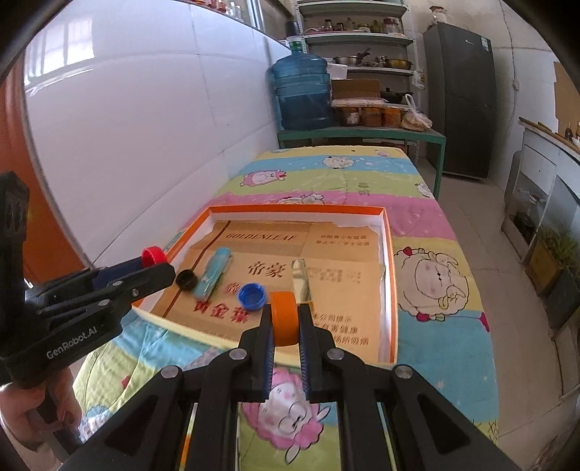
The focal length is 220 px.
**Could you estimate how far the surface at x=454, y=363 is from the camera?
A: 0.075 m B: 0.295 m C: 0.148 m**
C: 0.148 m

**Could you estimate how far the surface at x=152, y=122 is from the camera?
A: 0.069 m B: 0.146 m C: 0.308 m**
C: 0.308 m

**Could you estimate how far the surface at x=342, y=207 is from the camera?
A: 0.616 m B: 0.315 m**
B: 0.315 m

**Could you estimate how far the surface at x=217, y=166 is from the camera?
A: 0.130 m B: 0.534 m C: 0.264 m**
B: 0.534 m

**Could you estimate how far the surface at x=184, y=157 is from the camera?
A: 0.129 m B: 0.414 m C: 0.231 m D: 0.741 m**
B: 0.414 m

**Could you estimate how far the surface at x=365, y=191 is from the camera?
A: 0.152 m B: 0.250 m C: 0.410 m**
C: 0.410 m

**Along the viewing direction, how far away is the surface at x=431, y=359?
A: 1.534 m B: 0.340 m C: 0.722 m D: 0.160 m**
D: 0.160 m

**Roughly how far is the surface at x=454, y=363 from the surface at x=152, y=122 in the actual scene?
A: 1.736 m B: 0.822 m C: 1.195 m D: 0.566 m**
D: 0.566 m

